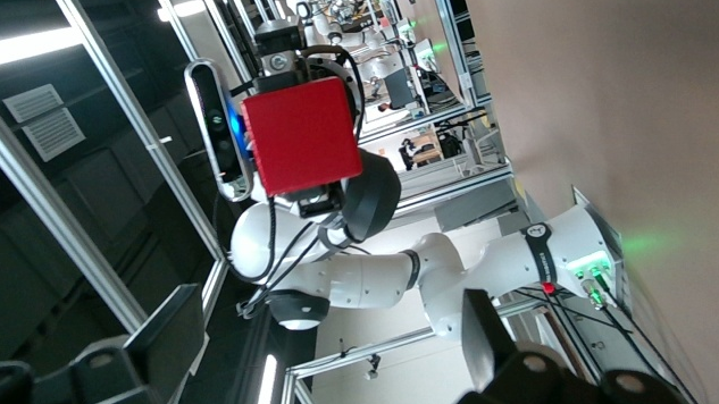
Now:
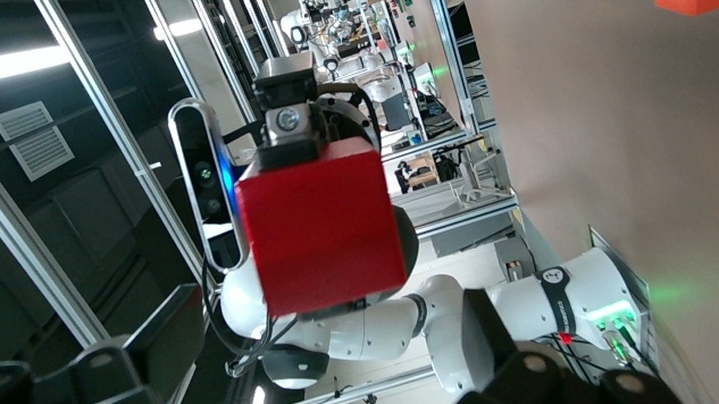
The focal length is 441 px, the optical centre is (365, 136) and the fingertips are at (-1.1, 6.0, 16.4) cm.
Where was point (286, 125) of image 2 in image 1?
[277, 66]
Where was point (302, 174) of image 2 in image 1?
[288, 95]
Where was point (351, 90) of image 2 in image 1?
[337, 51]
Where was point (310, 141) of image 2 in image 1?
[293, 73]
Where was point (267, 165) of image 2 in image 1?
[263, 89]
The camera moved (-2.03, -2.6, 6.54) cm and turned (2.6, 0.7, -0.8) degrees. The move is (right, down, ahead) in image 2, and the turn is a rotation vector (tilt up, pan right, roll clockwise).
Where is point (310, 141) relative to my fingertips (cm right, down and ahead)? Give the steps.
Same point in image 1: (293, 73)
Lens distortion: small
With the camera's turn undone = (293, 73) rotated by (-2.6, -0.7, 0.8) degrees = (289, 92)
Parallax in y = 92 - 141 = -49 px
Pixels from centre = 92 - 136 = -44 px
Depth = (focal length * move down - pixels from centre * move ahead) / parallax = (441 * (-2.6) - (-44) * 6.54) / (-49) = (-1146.6 - (-287.76)) / (-49) = -858.84 / (-49) = 17.5 cm
Right of the camera = (x - centre x) * depth / focal length = (310 - 365) * 17.5 / 441 = -2.2 cm
Down from the camera = (y - centre y) * depth / focal length = (141 - 136) * 17.5 / 441 = 0.2 cm
From the fingertips = (right, down, depth) - fingertips = (-2.2, 0.2, 17.5) - (-1.1, 6.0, 16.4) = (-1.1, -5.8, 1.1) cm
Between the fingers? no
